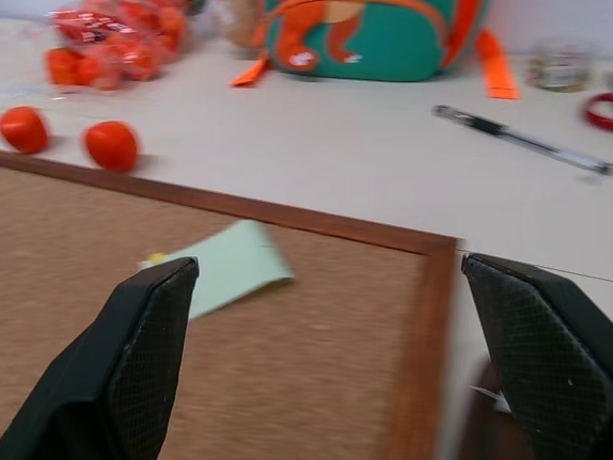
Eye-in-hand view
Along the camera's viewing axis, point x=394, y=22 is 0.425 m out.
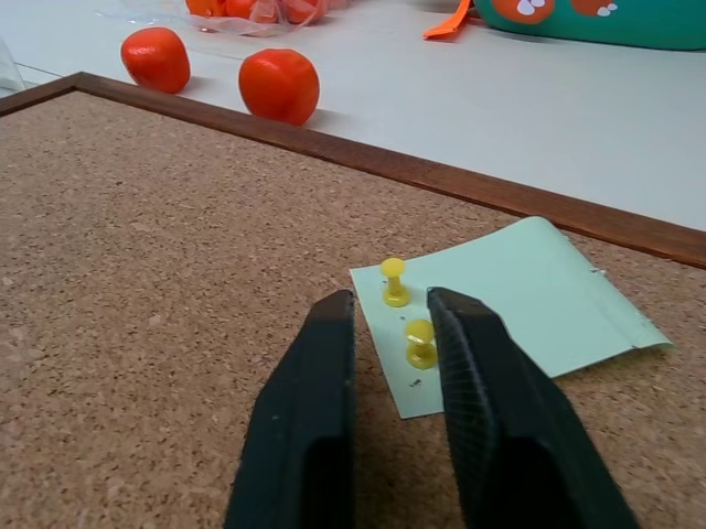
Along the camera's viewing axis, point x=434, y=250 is 0.139 m out.
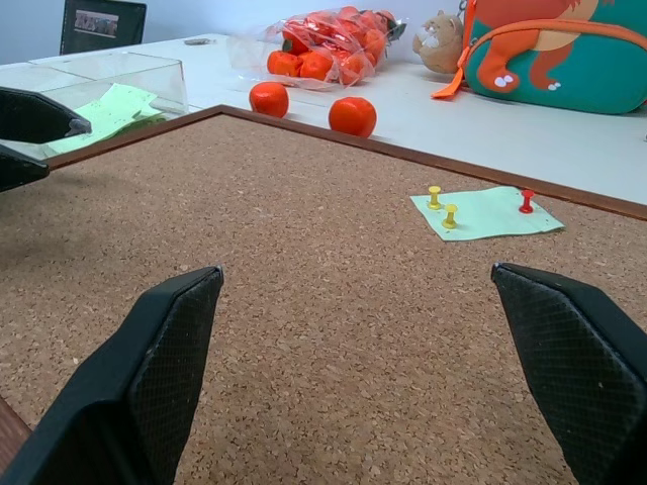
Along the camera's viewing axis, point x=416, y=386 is 0.132 m out.
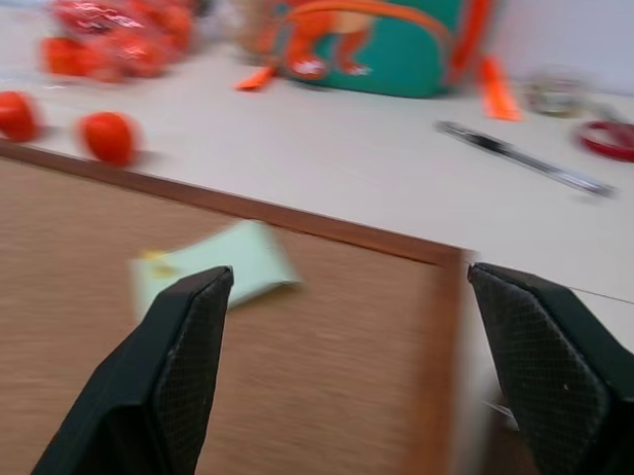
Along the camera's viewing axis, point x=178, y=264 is 0.202 m out.
